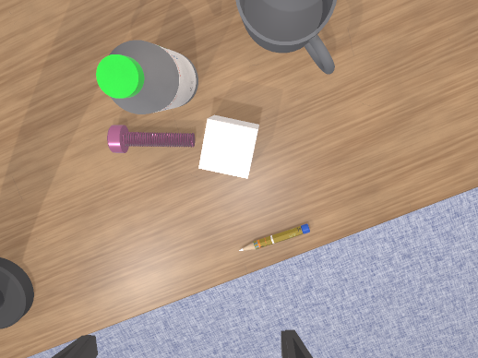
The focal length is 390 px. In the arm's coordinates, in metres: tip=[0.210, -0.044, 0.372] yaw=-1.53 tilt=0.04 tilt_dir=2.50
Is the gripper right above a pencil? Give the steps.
Pencil: at (278, 237)
Where the gripper would land: (243, 170)
Error right in the picture ≈ 0.033 m
Error up in the picture ≈ -0.089 m
Picture right, in the arm's axes = (cos(yaw), sin(yaw)) = (cos(-1.53), sin(-1.53)) = (0.041, -0.999)
Picture up, in the arm's axes = (-sin(yaw), cos(yaw)) = (0.999, 0.041)
Move = error right × picture right + error up × picture up = 0.033 × (0.041, -0.999) + (-0.089) × (0.999, 0.041) = (-0.088, -0.037) m
Target = tip + move = (0.210, -0.044) + (-0.088, -0.037) = (0.122, -0.081) m
Length of the move = √((-0.088)² + (-0.037)²) = 0.095 m
Lined up (within 0.02 m)? 0.095 ≥ 0.02, so no
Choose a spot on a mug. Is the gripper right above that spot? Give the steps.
Mug: at (288, 5)
Where the gripper would land: (243, 170)
Error right in the picture ≈ 0.050 m
Error up in the picture ≈ 0.160 m
Picture right, in the arm's axes = (cos(yaw), sin(yaw)) = (cos(-1.53), sin(-1.53)) = (0.041, -0.999)
Picture up, in the arm's axes = (-sin(yaw), cos(yaw)) = (0.999, 0.041)
Move = error right × picture right + error up × picture up = 0.050 × (0.041, -0.999) + 0.160 × (0.999, 0.041) = (0.162, -0.043) m
Target = tip + move = (0.210, -0.044) + (0.162, -0.043) = (0.372, -0.087) m
Length of the move = √(0.162² + (-0.043)²) = 0.168 m
Lined up (within 0.02 m)? 0.168 ≥ 0.02, so no
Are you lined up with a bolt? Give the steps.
Bolt: at (128, 138)
Where the gripper would land: (243, 170)
Error right in the picture ≈ -0.125 m
Error up in the picture ≈ 0.031 m
Picture right, in the arm's axes = (cos(yaw), sin(yaw)) = (cos(-1.53), sin(-1.53)) = (0.041, -0.999)
Picture up, in the arm's axes = (-sin(yaw), cos(yaw)) = (0.999, 0.041)
Move = error right × picture right + error up × picture up = -0.125 × (0.041, -0.999) + 0.031 × (0.999, 0.041) = (0.026, 0.126) m
Target = tip + move = (0.210, -0.044) + (0.026, 0.126) = (0.236, 0.082) m
Length of the move = √(0.026² + 0.126²) = 0.129 m
Lined up (within 0.02 m)? 0.129 ≥ 0.02, so no
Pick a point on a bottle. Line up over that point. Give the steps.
Bottle: at (147, 77)
Where the gripper would land: (243, 170)
Error right in the picture ≈ -0.063 m
Error up in the picture ≈ 0.090 m
Picture right, in the arm's axes = (cos(yaw), sin(yaw)) = (cos(-1.53), sin(-1.53)) = (0.041, -0.999)
Picture up, in the arm's axes = (-sin(yaw), cos(yaw)) = (0.999, 0.041)
Move = error right × picture right + error up × picture up = -0.063 × (0.041, -0.999) + 0.090 × (0.999, 0.041) = (0.087, 0.067) m
Target = tip + move = (0.210, -0.044) + (0.087, 0.067) = (0.297, 0.023) m
Length of the move = √(0.087² + 0.067²) = 0.110 m
Lined up before the move (within 0.02 m)? 0.110 ≥ 0.02, so no
